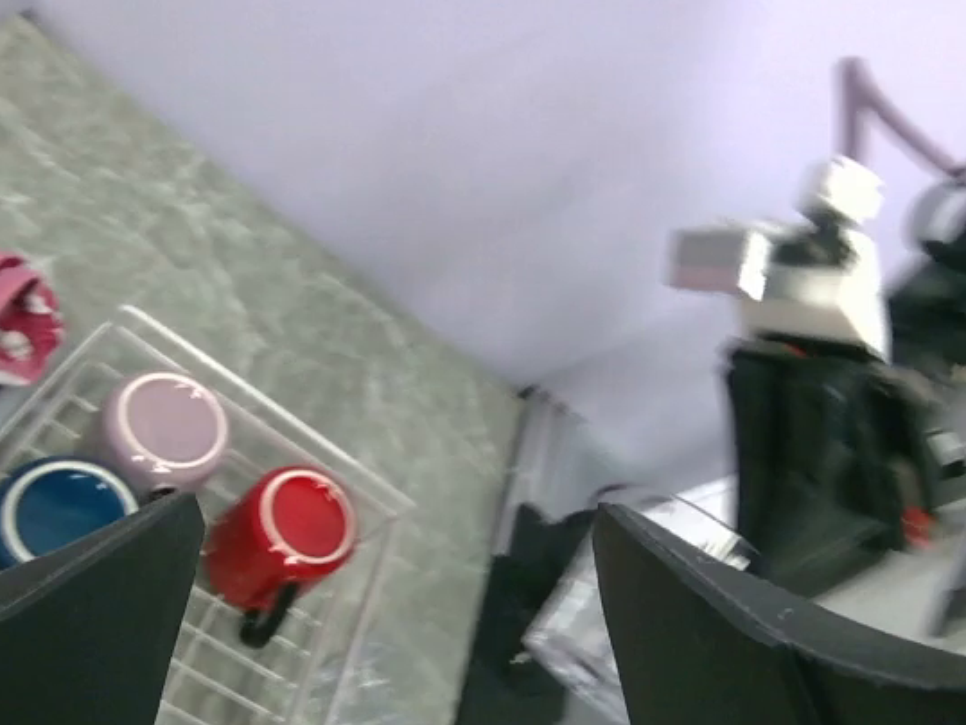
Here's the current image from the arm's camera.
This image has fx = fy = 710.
Query: Forward distance along the gripper's axis, fingertips to the red mug near (288,533)? Answer in cm. Answer in a sentence.
Result: For the fingertips to be even with the red mug near (288,533), the arm must advance 16.3 cm.
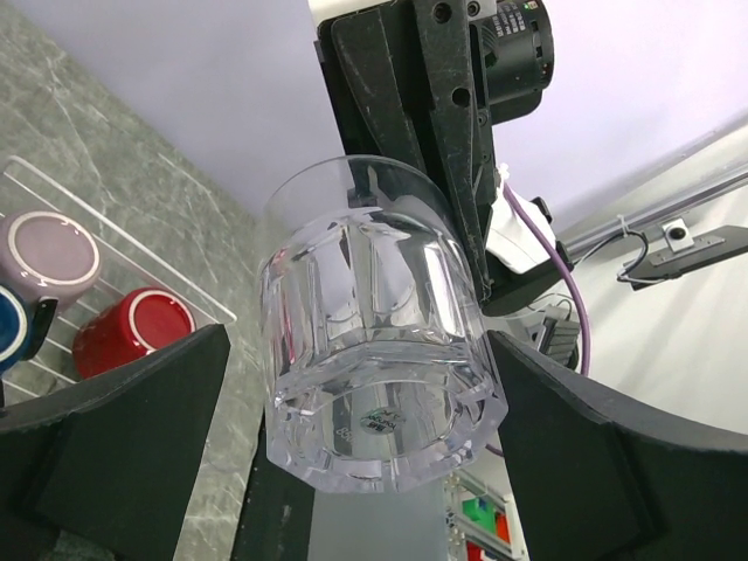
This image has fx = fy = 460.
Query: Forward distance along the gripper's axis, fingertips to the red mug near (149,318)? Answer in cm. Answer in a sentence.
Result: For the fingertips to be even with the red mug near (149,318), the arm must advance 16.5 cm.
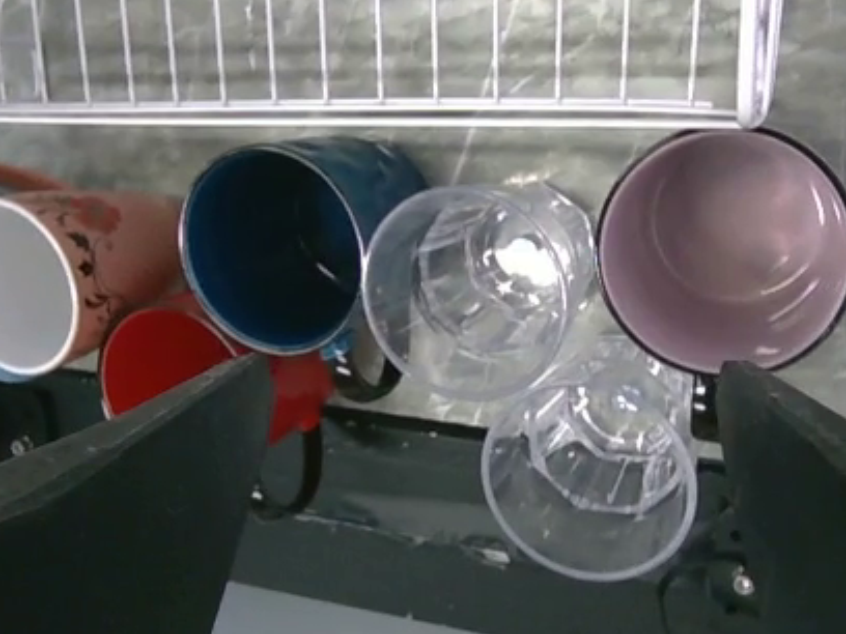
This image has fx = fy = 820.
Query: Forward distance along the gripper's axis, fingertips to the red cup? Answer in cm. Answer in a sentence.
Result: For the fingertips to be even with the red cup, the arm must advance 14.5 cm.
